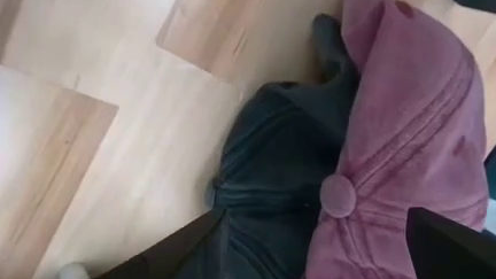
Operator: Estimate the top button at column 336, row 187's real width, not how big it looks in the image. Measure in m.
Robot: 0.014
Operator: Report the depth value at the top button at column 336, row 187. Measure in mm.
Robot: 145
